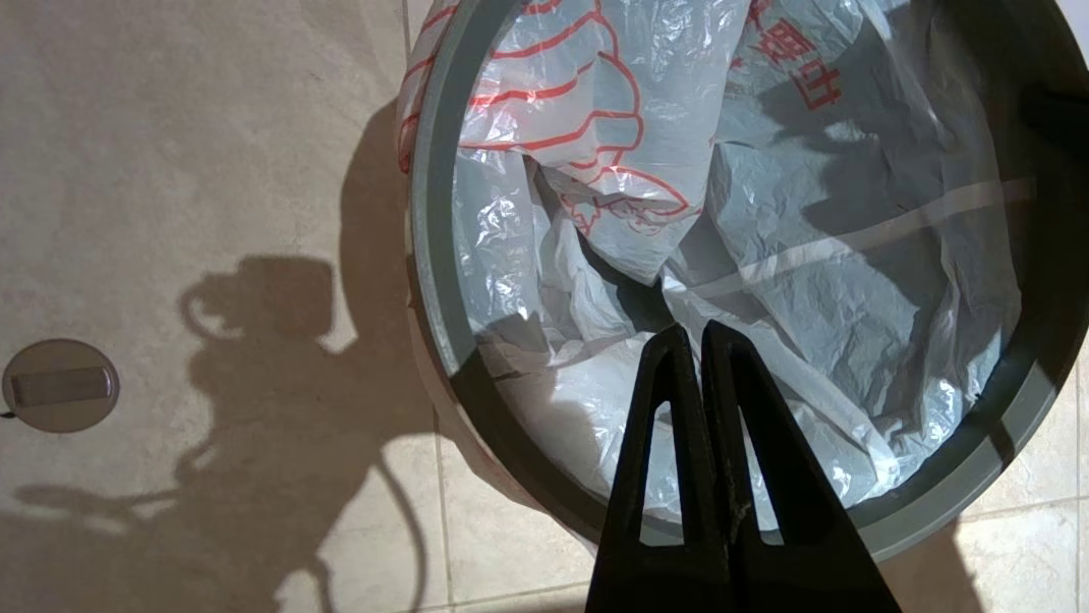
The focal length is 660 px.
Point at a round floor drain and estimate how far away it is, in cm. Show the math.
Pixel: (59, 378)
Edge pixels: (60, 339), (60, 432)
Apparent size = 432 - 339 = 93 px
Actual size ~ 6.1 cm
Depth = focal length * actual size / apparent size = 660 * 6.1 / 93 = 43.3 cm
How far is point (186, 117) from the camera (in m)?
0.447
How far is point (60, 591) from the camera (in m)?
0.438
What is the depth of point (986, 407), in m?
0.263
